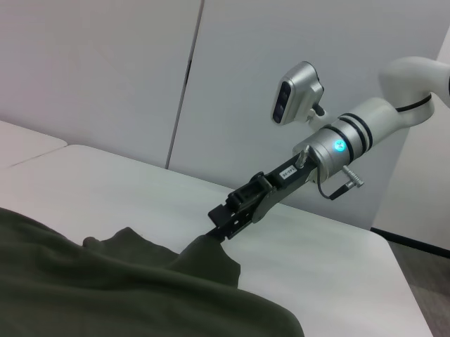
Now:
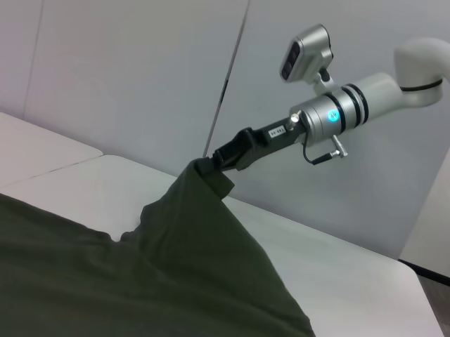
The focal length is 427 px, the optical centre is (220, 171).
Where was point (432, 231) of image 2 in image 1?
[404, 199]
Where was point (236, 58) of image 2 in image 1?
[198, 37]
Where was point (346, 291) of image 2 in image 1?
[320, 264]
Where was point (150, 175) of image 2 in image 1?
[118, 163]
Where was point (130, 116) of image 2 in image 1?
[93, 104]
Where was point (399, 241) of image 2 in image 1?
[370, 212]
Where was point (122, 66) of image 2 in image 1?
[80, 51]
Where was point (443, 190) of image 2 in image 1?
[413, 158]
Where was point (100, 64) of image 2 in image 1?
[56, 51]
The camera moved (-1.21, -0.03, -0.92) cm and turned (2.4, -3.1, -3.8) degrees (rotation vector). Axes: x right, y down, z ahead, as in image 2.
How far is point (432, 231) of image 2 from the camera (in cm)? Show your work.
In image 1: (404, 199)
Lens distortion: small
Without the rotation = (404, 199) rotated by (-2.4, 3.1, 3.8) degrees = (430, 231)
Shift in x = 430 - 432 = -2 px, too small to triangulate
Estimated depth ~ 204.9 cm
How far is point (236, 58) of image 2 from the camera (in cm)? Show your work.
In image 1: (198, 37)
Lens distortion: small
Without the rotation = (198, 37) rotated by (-2.4, 3.1, 3.8) degrees = (229, 56)
Shift in x = 229 - 236 = -7 px, too small to triangulate
Estimated depth ~ 74.3 cm
